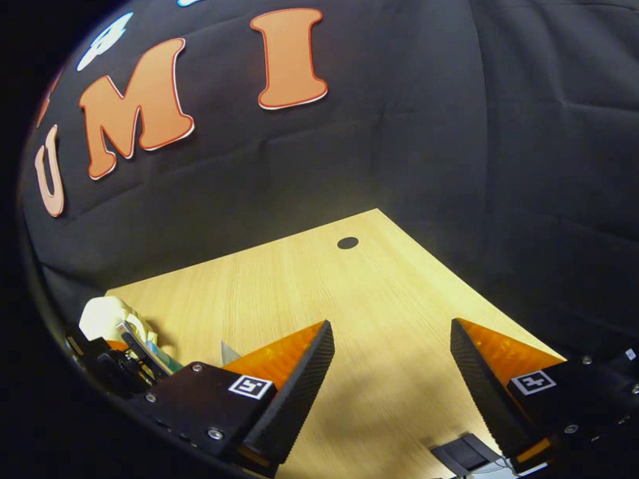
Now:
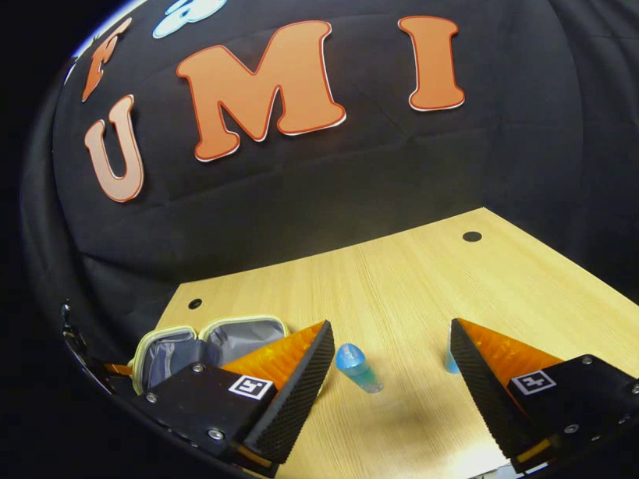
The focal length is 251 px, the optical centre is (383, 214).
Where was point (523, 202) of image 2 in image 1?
[421, 201]
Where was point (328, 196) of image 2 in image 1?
[194, 206]
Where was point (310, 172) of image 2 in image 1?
[175, 184]
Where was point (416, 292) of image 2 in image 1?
[261, 307]
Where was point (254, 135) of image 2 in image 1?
[124, 153]
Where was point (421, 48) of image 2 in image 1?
[272, 44]
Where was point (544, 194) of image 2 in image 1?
[444, 191]
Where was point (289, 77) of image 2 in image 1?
[147, 96]
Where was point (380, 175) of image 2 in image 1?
[238, 182]
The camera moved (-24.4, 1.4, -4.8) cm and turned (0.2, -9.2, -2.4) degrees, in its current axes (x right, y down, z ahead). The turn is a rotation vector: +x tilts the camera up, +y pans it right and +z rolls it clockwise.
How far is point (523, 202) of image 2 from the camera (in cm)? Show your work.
Match in image 1: (421, 201)
Lens distortion: too large to triangulate
Estimated depth ≈ 75.5 cm
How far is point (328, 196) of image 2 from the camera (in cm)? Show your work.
Match in image 1: (194, 206)
Lens distortion: too large to triangulate
Estimated depth ≈ 60.9 cm
